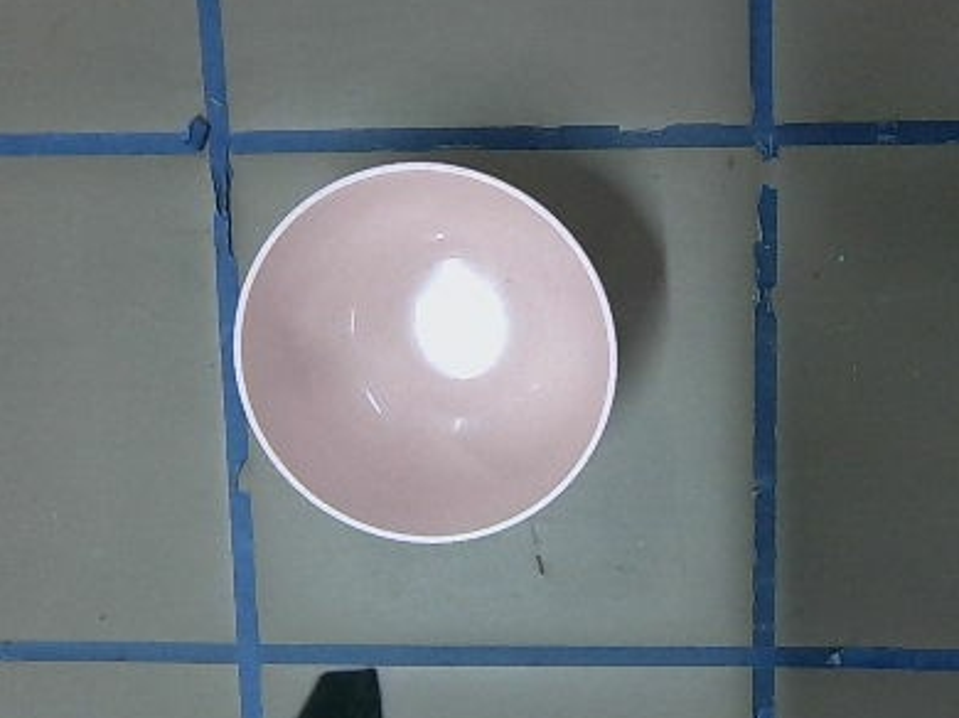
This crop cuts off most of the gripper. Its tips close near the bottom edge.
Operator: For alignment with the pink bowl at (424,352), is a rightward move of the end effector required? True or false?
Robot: False
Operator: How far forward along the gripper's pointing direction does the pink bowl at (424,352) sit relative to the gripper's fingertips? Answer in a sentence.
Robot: Ignoring sideways offset, the pink bowl at (424,352) is ahead of the fingertips along the gripper's axis by 340 mm.
